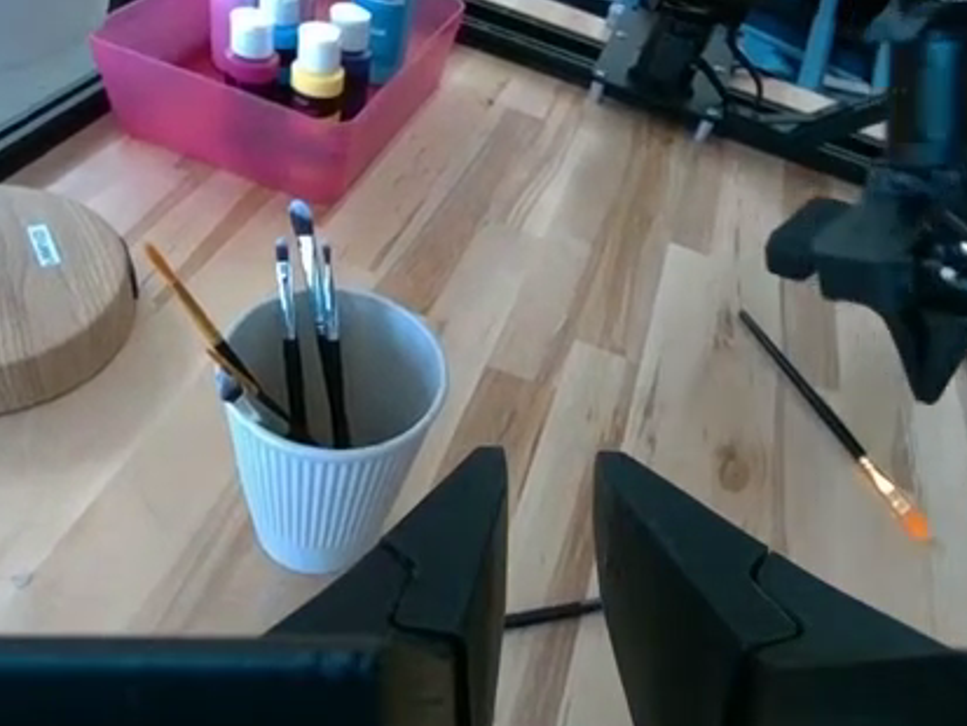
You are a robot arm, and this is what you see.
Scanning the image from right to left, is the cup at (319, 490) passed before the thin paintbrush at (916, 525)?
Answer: no
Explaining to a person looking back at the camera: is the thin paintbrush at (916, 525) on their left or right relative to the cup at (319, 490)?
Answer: left
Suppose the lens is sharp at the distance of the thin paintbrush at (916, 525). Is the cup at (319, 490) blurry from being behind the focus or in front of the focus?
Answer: in front of the focus
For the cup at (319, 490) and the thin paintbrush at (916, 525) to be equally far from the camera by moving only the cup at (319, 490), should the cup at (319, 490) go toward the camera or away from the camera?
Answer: away from the camera
